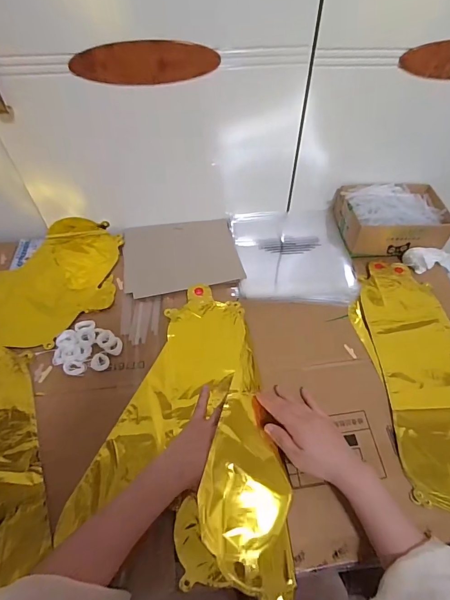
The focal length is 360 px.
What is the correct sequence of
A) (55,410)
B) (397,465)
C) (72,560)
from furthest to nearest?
1. (55,410)
2. (397,465)
3. (72,560)

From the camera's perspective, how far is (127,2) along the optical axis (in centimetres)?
59.3

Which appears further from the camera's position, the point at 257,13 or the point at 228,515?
the point at 257,13

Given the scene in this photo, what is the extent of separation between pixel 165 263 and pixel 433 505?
55.1 cm

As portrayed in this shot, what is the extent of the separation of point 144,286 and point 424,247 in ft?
1.670

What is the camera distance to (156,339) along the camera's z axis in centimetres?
57.1

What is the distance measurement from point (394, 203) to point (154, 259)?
0.451 metres

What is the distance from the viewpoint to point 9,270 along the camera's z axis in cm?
67.6

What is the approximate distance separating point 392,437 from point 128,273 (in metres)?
0.498

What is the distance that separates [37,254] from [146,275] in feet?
0.716

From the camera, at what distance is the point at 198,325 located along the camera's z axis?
580 millimetres

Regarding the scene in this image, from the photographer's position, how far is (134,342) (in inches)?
22.32

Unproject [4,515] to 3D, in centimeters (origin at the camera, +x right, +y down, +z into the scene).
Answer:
(-25.8, 25.4, 42.2)

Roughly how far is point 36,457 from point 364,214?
64.6 cm

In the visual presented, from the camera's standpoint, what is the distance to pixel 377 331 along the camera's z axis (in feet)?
1.879

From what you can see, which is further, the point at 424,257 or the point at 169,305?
the point at 424,257

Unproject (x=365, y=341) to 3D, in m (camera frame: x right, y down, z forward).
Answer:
(0.225, 0.067, 0.564)

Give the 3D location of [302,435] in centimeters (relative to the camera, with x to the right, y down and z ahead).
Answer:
(9.8, 17.2, 44.2)

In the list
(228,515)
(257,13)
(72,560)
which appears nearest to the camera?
(72,560)

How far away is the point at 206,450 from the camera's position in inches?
16.98

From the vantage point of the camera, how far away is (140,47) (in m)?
0.522

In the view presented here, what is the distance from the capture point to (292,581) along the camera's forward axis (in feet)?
1.236
